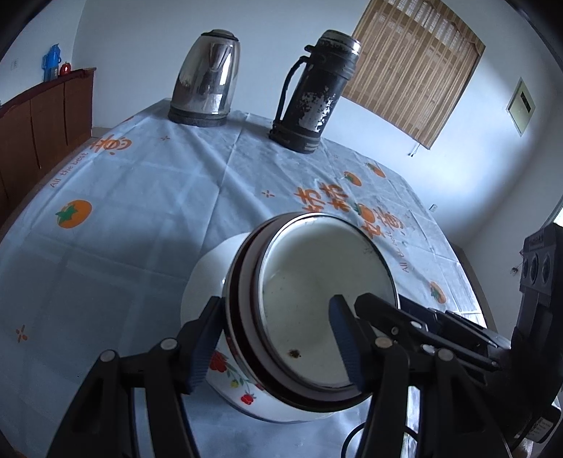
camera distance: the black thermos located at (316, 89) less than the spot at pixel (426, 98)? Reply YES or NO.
YES
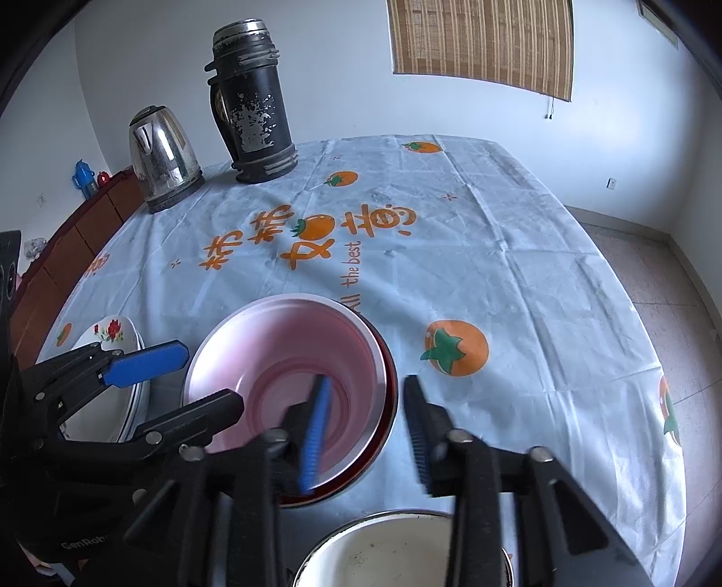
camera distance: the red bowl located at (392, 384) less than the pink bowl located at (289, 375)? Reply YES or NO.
YES
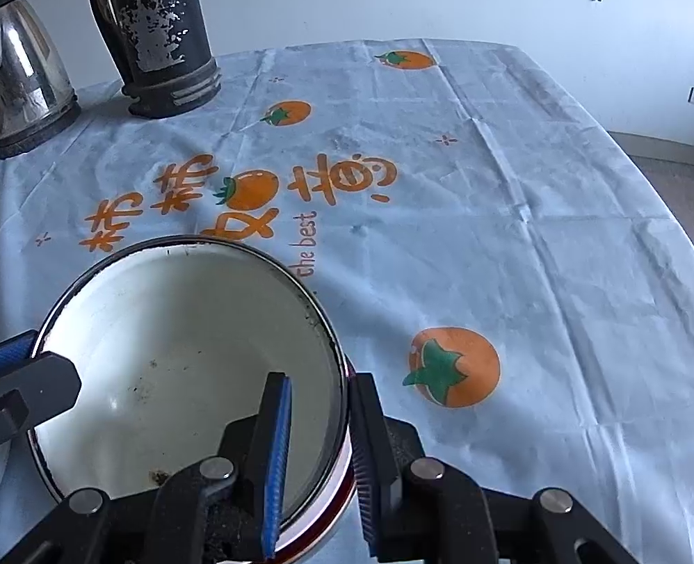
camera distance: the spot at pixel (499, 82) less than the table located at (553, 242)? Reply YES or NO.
NO
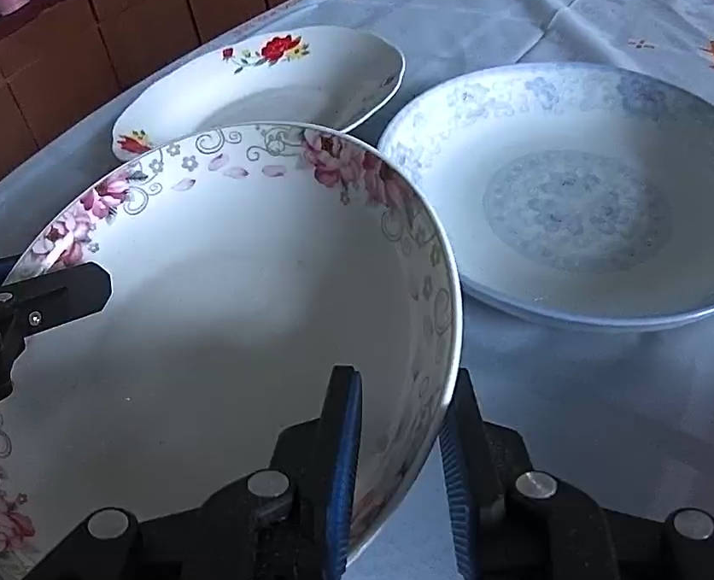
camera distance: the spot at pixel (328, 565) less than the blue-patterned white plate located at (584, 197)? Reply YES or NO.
YES
